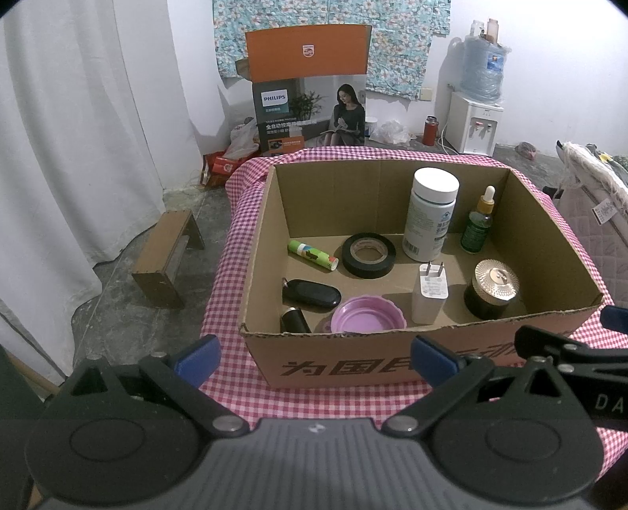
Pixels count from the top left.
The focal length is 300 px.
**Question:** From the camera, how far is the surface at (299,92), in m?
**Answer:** ~0.993 meters

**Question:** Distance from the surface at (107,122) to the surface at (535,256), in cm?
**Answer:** ~131.1 centimeters

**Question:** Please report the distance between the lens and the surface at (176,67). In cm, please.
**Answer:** ~98.2 centimeters

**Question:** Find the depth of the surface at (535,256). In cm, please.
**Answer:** ~27.0 centimeters

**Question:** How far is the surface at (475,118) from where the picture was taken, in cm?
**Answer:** ~137.9 centimeters

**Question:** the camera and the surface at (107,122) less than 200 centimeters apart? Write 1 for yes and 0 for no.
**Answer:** 1

